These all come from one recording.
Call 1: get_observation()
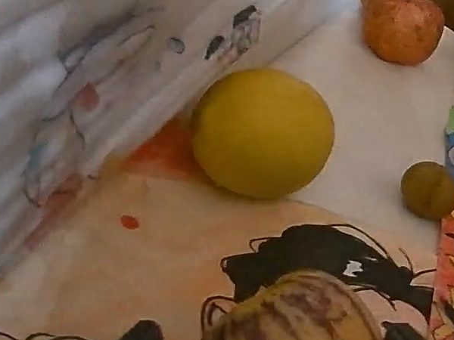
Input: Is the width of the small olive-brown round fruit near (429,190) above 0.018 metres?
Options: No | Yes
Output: Yes
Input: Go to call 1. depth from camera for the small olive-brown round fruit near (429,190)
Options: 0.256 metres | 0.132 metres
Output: 0.256 metres
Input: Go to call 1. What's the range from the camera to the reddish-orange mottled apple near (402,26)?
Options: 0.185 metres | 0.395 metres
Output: 0.395 metres
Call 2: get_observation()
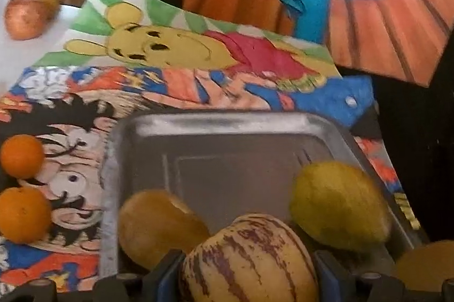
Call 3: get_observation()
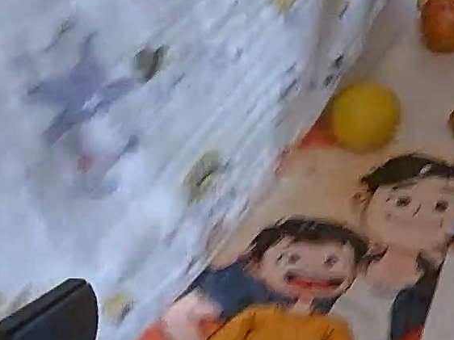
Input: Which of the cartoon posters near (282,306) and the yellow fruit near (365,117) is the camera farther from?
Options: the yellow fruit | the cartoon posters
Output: the yellow fruit
